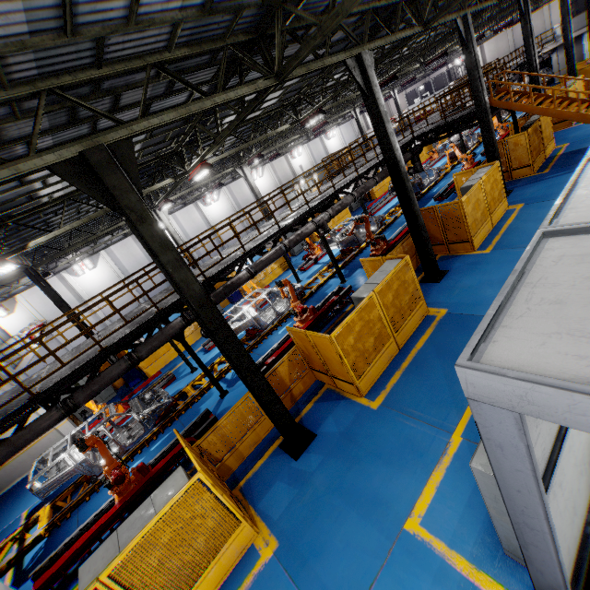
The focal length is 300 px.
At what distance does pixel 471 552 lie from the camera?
4.61 metres

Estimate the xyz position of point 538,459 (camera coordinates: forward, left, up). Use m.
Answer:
(2.36, -1.95, -1.32)

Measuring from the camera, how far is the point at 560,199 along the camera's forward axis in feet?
10.7

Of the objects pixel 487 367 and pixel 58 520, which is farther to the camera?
pixel 58 520

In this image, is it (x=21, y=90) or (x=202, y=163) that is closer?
(x=21, y=90)

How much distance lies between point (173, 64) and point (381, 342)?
28.1 feet

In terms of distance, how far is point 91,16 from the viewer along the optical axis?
4.13 meters

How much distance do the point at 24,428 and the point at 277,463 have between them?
694cm

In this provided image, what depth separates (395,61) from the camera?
22.0m

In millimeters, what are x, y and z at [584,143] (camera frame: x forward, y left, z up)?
(15898, -15625, 8173)

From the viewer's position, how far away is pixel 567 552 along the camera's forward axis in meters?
3.01

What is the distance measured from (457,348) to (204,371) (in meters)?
8.61

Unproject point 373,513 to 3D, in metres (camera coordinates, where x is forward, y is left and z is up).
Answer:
(5.72, -1.53, -4.23)

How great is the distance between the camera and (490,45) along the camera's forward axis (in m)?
42.5

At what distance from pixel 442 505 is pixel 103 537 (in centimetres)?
926

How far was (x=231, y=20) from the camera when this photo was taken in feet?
19.8

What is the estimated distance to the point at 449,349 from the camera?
8266 millimetres

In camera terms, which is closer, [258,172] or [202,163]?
[202,163]

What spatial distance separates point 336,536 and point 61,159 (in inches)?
329

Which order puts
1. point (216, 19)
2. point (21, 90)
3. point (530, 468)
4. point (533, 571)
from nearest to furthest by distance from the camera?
point (530, 468) < point (533, 571) < point (21, 90) < point (216, 19)

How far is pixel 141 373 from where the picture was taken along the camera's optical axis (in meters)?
17.5

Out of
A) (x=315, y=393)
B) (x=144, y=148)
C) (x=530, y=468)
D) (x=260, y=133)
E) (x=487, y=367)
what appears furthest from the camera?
(x=260, y=133)

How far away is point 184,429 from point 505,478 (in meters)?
10.2
